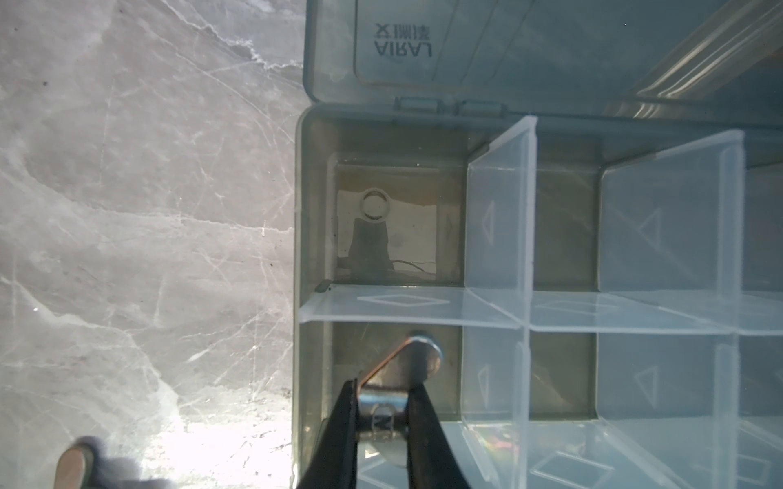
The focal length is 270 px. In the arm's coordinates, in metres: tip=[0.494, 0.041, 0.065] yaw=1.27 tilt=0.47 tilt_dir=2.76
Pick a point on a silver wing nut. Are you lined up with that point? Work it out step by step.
Silver wing nut: at (416, 355)
Spot straight below the gripper: (380, 394)
Gap right in the picture ~ 0.010 m
Gap up in the picture ~ 0.017 m
Picture right, in the arm's axes = (cos(yaw), sin(yaw)) = (cos(1.27), sin(1.27)) = (0.296, 0.955)
Picture up, in the arm's axes = (-sin(yaw), cos(yaw)) = (-0.955, 0.296)
Move = gap right * picture right + gap up * picture up = 0.010 * (0.296, 0.955) + 0.017 * (-0.955, 0.296) = (-0.013, 0.015) m
Target = tip + move = (0.494, 0.041) + (-0.013, 0.015) = (0.481, 0.056) m
Length of the move = sqrt((-0.013)**2 + 0.015**2) = 0.01985 m
Lined up (within 0.02 m)? 0.01985 < 0.02, so yes
